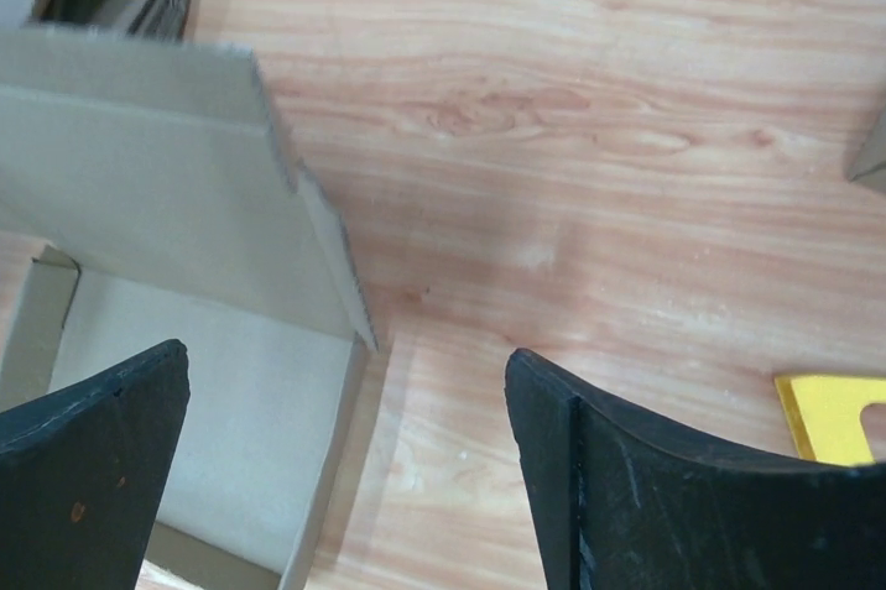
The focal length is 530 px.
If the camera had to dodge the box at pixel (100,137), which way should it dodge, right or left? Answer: right
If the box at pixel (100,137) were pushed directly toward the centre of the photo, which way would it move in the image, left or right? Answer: right
